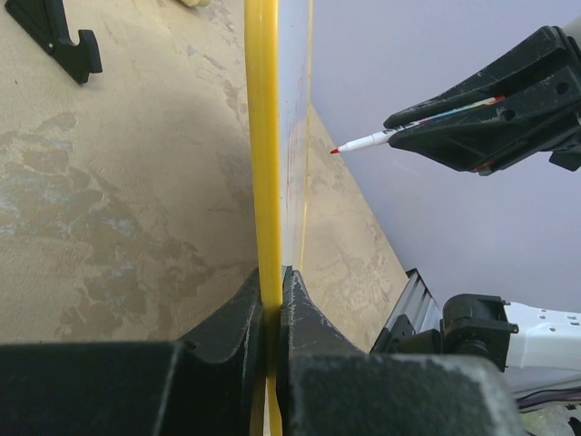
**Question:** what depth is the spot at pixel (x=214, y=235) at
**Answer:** Around 33.2 cm.

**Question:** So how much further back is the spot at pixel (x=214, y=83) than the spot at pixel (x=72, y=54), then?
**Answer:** The spot at pixel (x=214, y=83) is farther by 18.6 cm.

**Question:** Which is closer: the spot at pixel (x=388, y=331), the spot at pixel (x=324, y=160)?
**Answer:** I'd say the spot at pixel (x=388, y=331).

